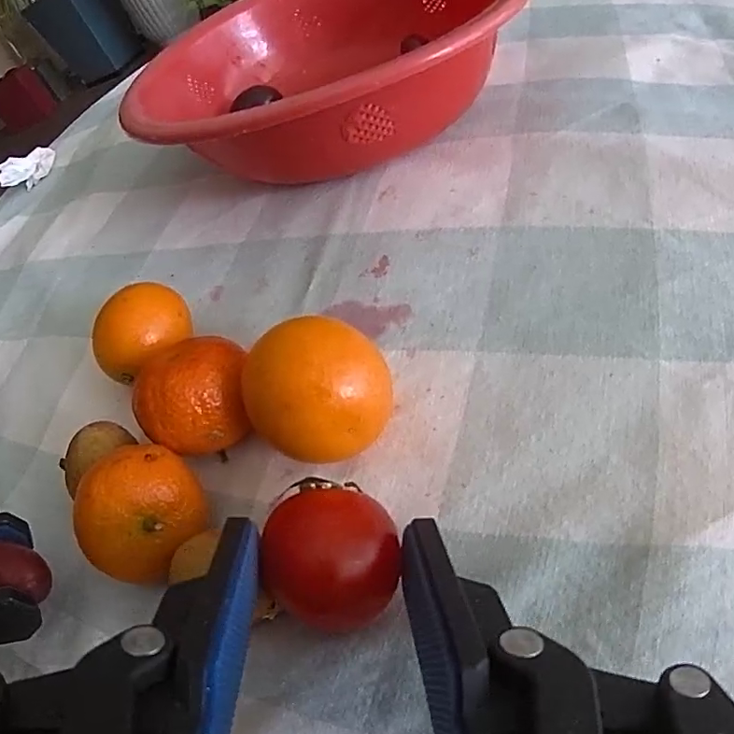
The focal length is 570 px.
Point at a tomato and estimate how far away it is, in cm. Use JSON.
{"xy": [328, 549], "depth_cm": 11.6}
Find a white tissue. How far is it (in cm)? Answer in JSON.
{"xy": [33, 165], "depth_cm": 37.4}
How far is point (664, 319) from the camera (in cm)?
14.3
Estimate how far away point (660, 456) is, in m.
0.123
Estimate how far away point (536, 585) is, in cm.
11.8
